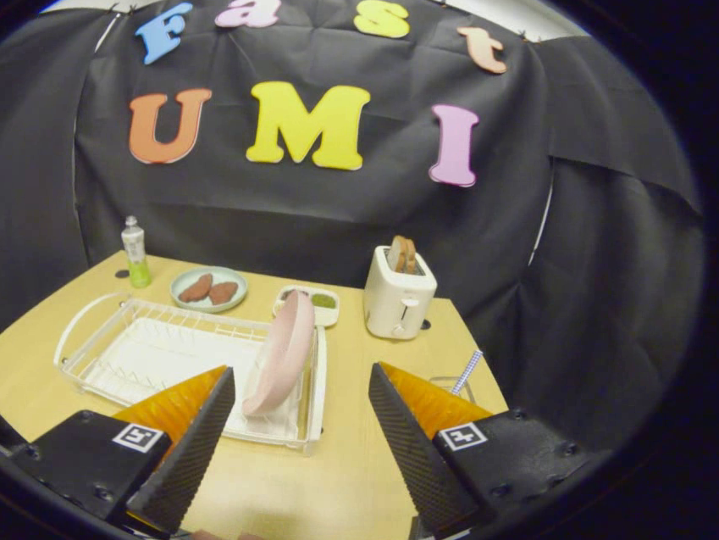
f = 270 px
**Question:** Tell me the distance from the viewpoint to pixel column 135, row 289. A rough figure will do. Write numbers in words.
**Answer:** Fifty-six centimetres.

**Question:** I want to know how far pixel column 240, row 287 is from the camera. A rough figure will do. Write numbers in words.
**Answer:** Sixty-six centimetres.

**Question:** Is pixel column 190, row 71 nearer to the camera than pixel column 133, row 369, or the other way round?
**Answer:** Pixel column 133, row 369.

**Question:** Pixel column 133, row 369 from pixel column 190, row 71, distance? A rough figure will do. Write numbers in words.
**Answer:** Ninety-eight centimetres.

